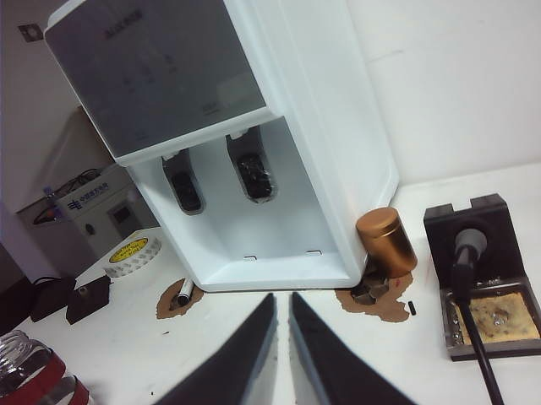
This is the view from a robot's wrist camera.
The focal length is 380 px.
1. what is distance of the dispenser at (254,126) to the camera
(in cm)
39.0 cm
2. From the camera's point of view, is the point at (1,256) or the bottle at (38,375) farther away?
The point at (1,256)
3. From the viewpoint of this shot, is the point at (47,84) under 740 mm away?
Nope
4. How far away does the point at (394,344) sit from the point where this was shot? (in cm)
34.3 cm
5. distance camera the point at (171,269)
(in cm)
66.9 cm
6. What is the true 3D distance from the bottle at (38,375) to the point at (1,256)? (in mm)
1931 mm
